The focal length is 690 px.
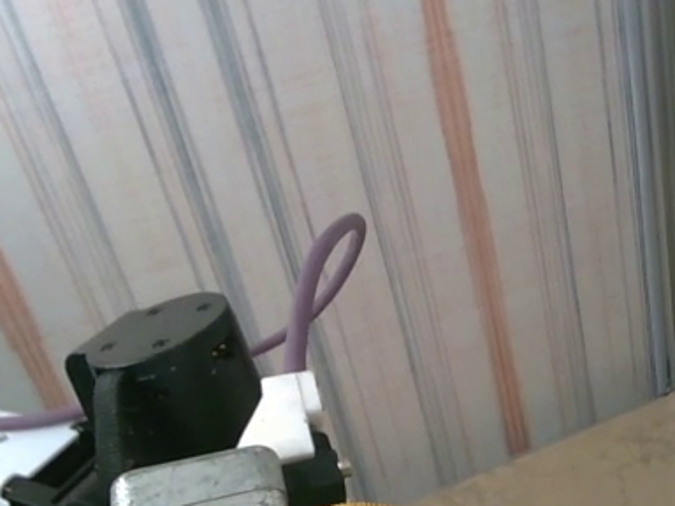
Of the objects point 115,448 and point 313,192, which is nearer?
point 115,448

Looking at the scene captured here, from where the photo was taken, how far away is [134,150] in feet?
2.373

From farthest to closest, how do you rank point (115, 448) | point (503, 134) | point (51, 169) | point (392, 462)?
point (392, 462) > point (503, 134) > point (51, 169) > point (115, 448)

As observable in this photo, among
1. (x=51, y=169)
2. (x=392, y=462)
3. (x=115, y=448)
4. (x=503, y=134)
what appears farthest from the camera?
(x=392, y=462)

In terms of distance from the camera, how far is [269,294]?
798mm

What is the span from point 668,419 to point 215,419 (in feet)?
2.553

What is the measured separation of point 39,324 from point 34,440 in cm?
43.3

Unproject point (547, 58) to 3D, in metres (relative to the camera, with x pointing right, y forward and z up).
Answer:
(0.242, 0.801, 0.222)

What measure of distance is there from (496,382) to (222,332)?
712 mm

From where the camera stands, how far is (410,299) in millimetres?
841

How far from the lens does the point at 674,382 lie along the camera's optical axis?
0.944 m

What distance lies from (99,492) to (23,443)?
6.7cm

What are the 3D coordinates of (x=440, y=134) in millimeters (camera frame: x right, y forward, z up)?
(118, 796, 134)

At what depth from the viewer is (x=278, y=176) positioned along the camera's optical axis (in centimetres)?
76.6

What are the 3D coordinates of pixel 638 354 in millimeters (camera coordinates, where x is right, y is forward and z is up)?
(424, 948, -142)

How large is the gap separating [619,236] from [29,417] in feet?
2.469

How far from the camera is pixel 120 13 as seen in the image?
27.06 inches

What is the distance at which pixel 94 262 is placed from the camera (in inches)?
29.25

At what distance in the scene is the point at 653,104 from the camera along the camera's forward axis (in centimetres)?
82.1

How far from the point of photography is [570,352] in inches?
36.24

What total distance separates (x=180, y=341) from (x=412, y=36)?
23.38 inches

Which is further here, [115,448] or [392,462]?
[392,462]

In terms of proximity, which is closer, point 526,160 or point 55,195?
point 55,195
